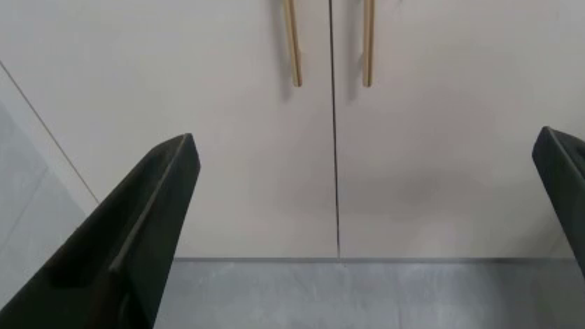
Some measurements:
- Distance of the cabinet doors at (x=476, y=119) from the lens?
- 0.558 m
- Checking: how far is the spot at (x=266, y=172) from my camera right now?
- 0.671 m
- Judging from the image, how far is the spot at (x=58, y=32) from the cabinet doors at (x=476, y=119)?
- 0.499 m
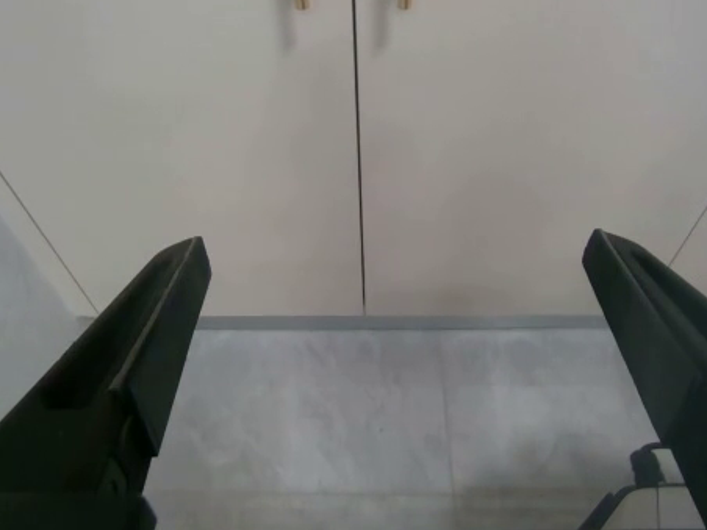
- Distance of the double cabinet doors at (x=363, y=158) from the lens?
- 0.520 m
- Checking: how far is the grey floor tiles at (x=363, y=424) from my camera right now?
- 0.727 m
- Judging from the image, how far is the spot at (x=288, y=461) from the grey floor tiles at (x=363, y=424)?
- 0.117 m
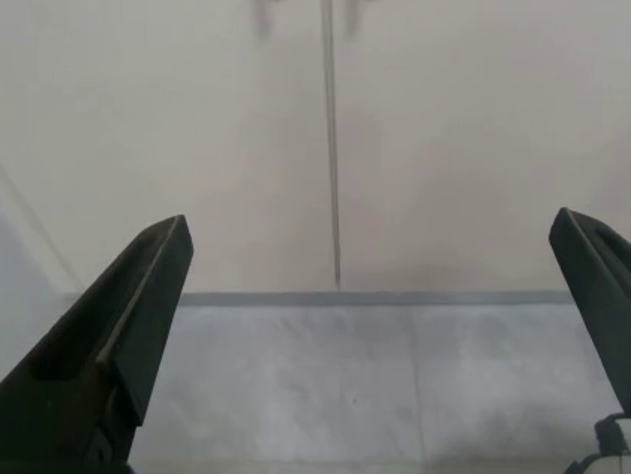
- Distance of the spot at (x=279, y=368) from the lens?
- 0.759 m
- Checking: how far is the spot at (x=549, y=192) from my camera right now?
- 0.561 m
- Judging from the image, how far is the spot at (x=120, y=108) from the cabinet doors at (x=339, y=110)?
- 0.224 m
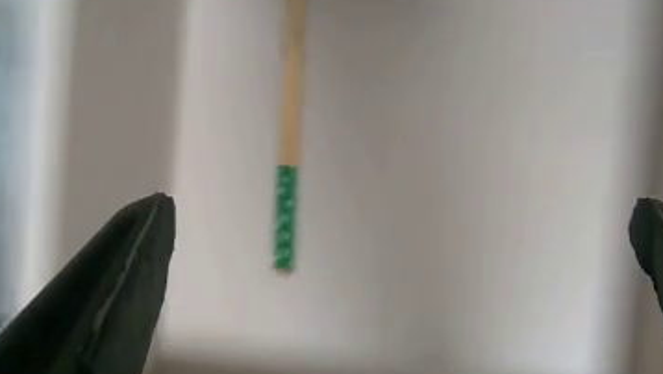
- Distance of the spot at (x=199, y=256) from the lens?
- 0.446 m
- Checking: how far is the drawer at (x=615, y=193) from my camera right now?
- 0.404 m
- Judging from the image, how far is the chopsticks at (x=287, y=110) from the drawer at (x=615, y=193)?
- 0.237 m
